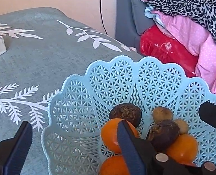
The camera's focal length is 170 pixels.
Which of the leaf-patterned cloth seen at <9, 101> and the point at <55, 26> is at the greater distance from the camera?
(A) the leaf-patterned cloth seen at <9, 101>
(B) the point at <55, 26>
B
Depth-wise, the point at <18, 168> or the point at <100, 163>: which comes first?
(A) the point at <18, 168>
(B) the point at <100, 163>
A
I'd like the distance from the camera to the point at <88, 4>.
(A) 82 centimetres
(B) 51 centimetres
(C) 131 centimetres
C
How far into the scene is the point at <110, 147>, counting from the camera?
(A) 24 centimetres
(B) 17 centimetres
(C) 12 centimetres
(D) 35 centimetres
B
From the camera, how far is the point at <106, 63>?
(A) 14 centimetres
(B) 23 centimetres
B
